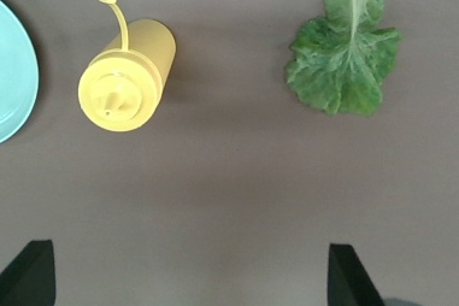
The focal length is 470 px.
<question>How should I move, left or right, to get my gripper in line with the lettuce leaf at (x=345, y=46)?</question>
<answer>Right, no doubt.</answer>
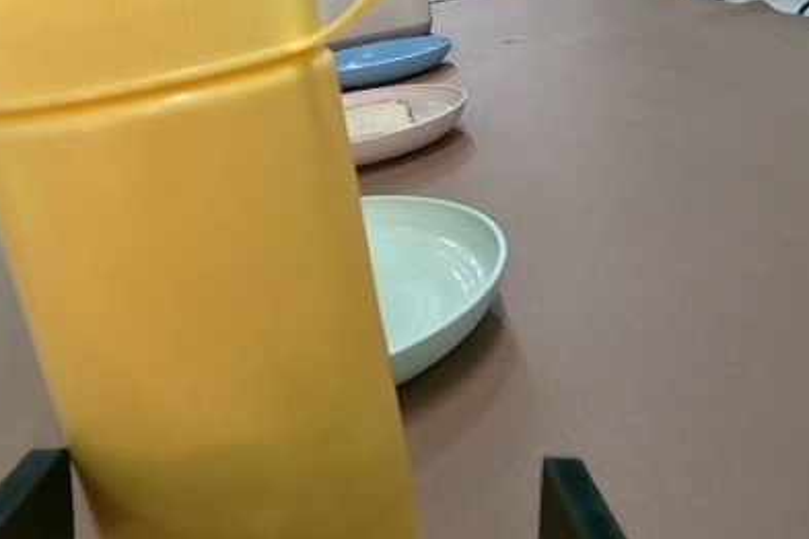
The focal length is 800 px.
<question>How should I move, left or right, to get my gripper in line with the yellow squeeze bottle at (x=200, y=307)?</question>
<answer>Left, no doubt.</answer>
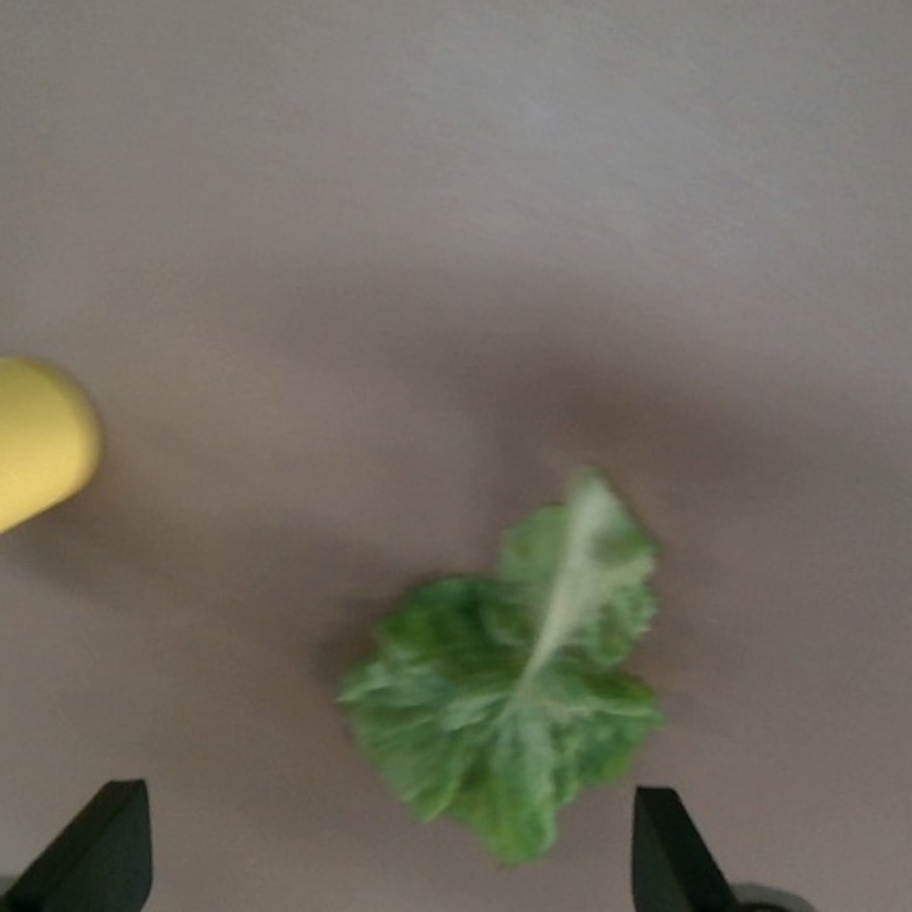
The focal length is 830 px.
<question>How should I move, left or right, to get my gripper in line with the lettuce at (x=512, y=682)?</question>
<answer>Right, no doubt.</answer>
